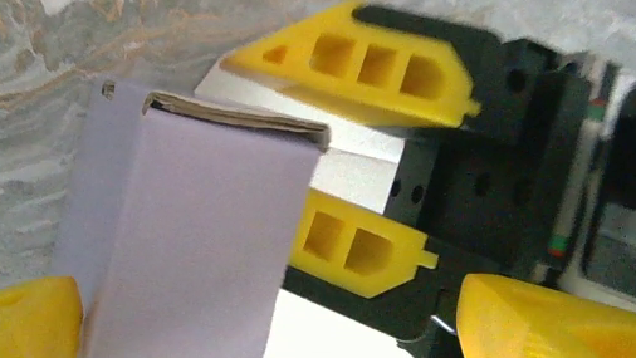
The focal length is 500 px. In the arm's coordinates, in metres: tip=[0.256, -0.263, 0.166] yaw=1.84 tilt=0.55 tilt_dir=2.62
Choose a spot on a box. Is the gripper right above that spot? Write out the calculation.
Box: at (186, 194)
Going straight down, the gripper lands at: (140, 173)
Offset right in the image ≈ -0.013 m (as if seen from straight overhead; perspective puts the point's pixel right of the landing spot)
Offset up in the image ≈ 0.021 m (as if seen from straight overhead; perspective puts the point's pixel below the landing spot)
Image right, in the arm's axes = (cos(yaw), sin(yaw)) = (cos(1.84), sin(1.84)) = (-0.266, 0.964)
Image up, in the arm's axes = (-sin(yaw), cos(yaw)) = (-0.964, -0.266)
Move = offset right × image right + offset up × image up = -0.013 × (-0.266, 0.964) + 0.021 × (-0.964, -0.266) = (-0.017, -0.018) m
Goal = tip + move = (0.256, -0.263) + (-0.017, -0.018) = (0.239, -0.281) m
Length of the move = √((-0.017)² + (-0.018)²) = 0.025 m
Lined up (within 0.02 m)? 0.025 ≥ 0.02, so no
